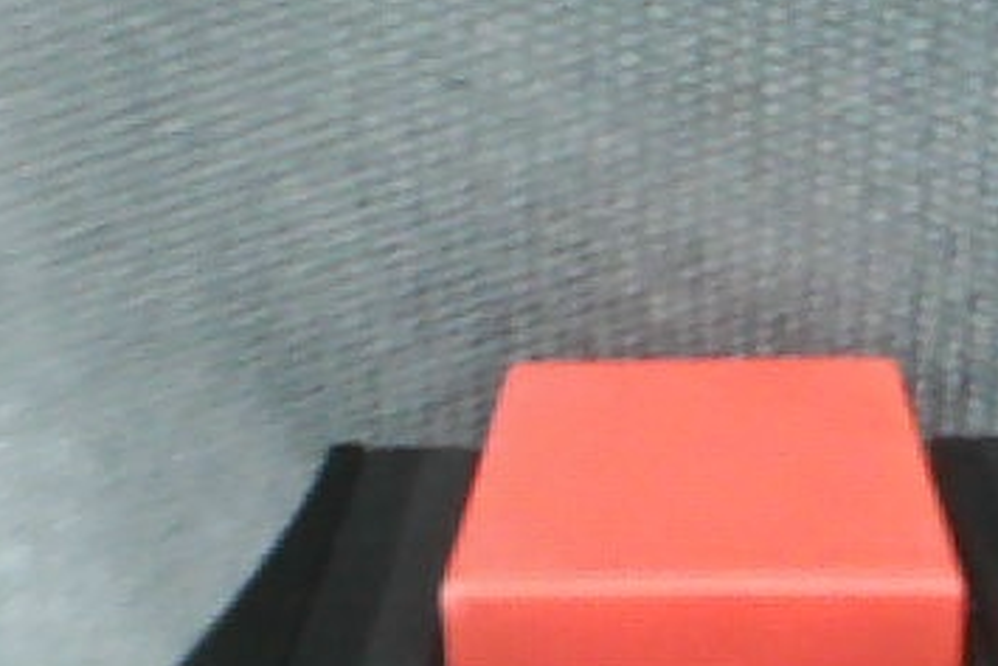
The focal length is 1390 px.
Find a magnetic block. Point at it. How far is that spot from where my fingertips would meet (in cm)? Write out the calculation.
Where the fingertips would meet: at (689, 505), depth ~ 12.0 cm
Magnetic block: at (704, 599), depth ~ 9.1 cm
Ahead = object depth - fingertip depth = 9.1 - 12.0 = -2.9 cm
Right of the fingertips ~ 0.1 cm
Down from the fingertips ~ -0.1 cm
Straight-line distance = sqrt(ahead**2 + right**2 + down**2) = sqrt((-2.9)**2 + 0.1**2 + (-0.1)**2) = 2.9 cm
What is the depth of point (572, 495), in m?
0.10
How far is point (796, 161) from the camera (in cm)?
12.2
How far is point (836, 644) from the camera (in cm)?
9.3
